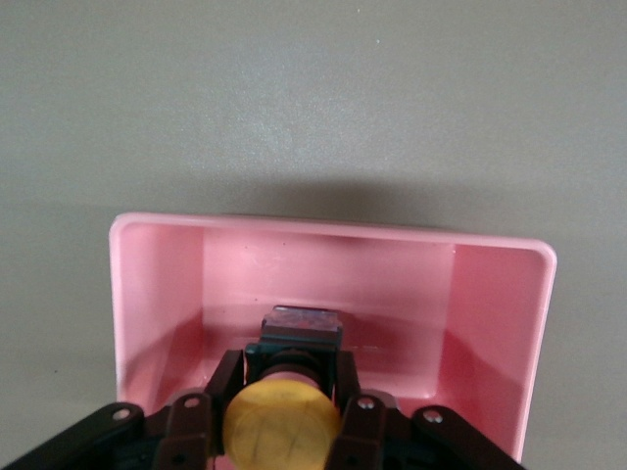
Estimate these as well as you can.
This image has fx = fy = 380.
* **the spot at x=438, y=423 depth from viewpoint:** 0.105 m.
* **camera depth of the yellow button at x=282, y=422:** 0.115 m.
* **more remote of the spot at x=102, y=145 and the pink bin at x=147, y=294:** The spot at x=102, y=145.
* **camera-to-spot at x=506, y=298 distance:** 0.150 m.
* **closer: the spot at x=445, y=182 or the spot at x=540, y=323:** The spot at x=540, y=323.
